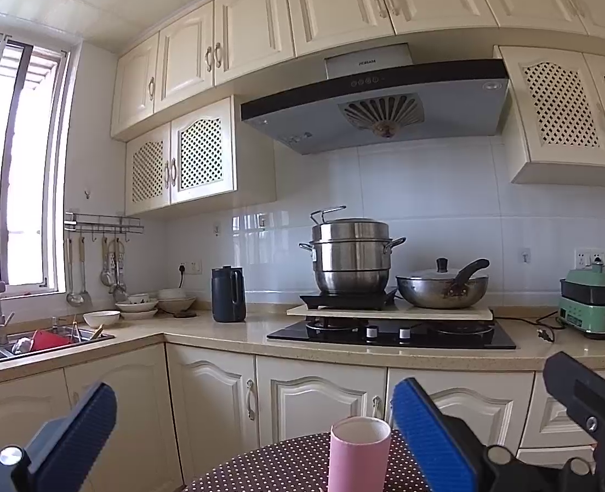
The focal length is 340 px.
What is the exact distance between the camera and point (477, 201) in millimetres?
1248

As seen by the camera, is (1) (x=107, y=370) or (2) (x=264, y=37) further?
(2) (x=264, y=37)

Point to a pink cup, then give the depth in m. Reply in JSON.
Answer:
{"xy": [359, 462], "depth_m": 0.351}

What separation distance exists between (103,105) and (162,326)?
1.28m

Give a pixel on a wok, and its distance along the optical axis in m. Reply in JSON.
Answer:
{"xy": [443, 289], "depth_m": 0.911}

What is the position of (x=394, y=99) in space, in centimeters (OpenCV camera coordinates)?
(32.3, -49.8, 104.2)

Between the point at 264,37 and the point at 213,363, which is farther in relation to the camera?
the point at 264,37

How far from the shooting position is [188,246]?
1.87 meters

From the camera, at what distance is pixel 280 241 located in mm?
1635

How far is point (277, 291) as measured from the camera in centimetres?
164.0

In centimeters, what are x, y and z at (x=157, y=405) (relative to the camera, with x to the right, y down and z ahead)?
(-53.0, 58.7, 106.7)

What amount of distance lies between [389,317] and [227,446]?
72.7 centimetres

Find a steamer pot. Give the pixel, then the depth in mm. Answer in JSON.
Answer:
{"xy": [352, 256], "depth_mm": 1085}

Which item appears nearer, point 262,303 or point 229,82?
point 229,82

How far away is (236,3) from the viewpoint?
4.036 ft

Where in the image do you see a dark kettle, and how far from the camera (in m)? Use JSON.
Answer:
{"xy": [229, 294], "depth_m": 1.349}

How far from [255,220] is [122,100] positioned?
1015 millimetres

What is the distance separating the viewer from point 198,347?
42.37 inches

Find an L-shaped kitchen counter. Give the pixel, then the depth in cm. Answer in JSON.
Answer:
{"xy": [196, 333], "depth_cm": 115.0}

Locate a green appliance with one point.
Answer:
[596,305]

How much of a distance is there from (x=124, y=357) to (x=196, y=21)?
1542 millimetres

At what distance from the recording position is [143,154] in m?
1.61

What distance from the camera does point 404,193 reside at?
1382 mm
